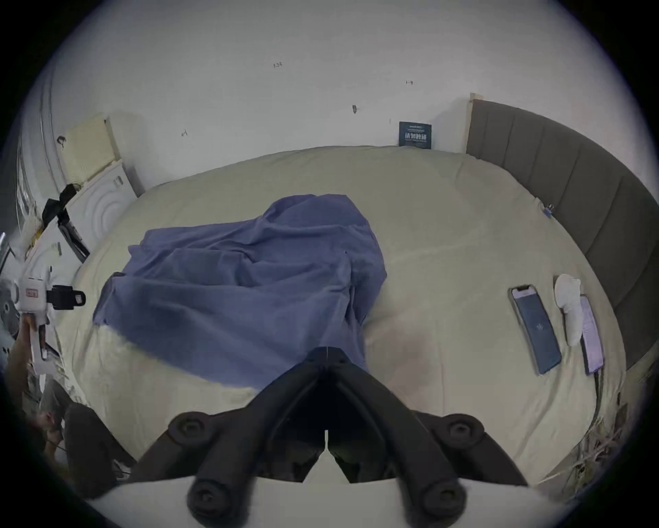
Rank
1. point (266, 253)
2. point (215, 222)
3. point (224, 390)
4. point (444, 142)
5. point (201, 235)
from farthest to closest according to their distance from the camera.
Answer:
point (444, 142)
point (215, 222)
point (201, 235)
point (266, 253)
point (224, 390)

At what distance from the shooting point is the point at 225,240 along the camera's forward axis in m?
0.323

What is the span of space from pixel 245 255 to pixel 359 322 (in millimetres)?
193

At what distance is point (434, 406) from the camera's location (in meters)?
0.146

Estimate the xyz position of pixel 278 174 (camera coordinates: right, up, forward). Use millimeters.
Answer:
(-169, 298, 590)

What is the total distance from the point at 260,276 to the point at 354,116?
3.003 ft

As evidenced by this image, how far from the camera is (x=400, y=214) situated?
13.99 inches

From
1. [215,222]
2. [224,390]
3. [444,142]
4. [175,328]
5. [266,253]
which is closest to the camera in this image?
[224,390]

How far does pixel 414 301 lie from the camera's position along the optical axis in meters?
0.231

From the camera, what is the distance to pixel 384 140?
83.4 cm

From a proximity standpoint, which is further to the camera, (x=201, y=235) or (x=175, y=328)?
(x=201, y=235)

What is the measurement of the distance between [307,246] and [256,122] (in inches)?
36.28

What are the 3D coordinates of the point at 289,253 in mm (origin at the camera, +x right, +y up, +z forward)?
(-58, 16, 275)

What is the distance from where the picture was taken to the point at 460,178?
18.11 inches

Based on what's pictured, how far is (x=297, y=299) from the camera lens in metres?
0.210

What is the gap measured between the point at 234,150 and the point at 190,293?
39.07 inches

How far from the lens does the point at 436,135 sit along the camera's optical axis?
775 millimetres

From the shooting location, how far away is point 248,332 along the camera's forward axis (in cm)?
19.0

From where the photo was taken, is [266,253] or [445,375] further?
[266,253]

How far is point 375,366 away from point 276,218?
0.879 ft

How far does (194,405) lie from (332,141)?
3.493ft

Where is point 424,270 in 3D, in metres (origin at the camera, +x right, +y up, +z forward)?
(0.137, -0.009, 0.262)

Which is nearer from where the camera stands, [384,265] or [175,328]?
[175,328]
